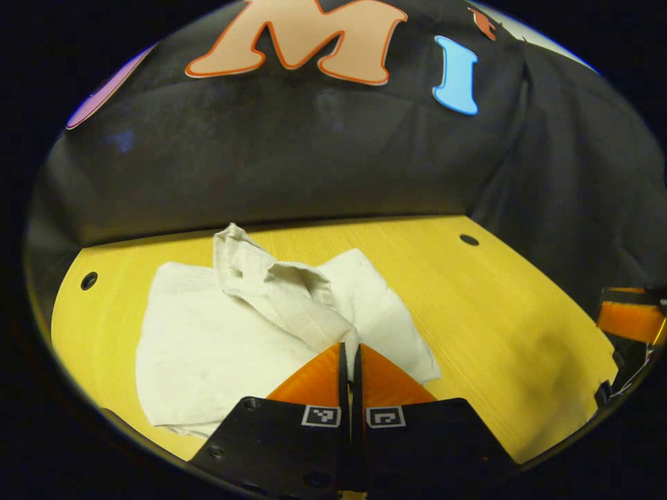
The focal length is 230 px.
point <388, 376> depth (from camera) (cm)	9.4
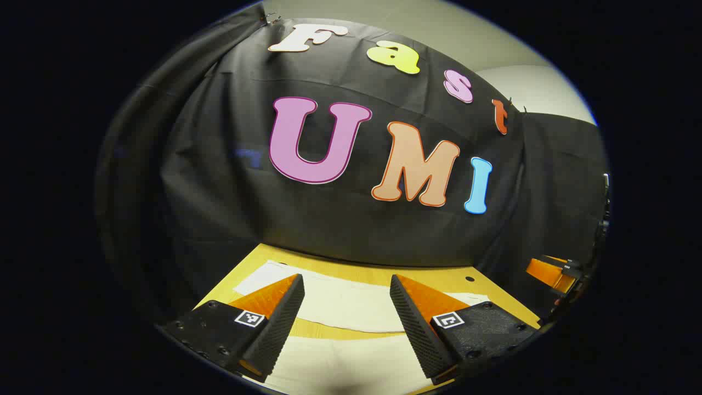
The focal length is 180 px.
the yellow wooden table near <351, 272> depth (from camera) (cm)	58.5
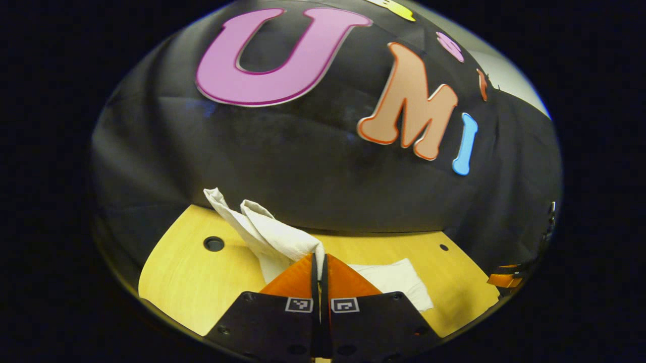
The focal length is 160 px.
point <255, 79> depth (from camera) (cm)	18.5
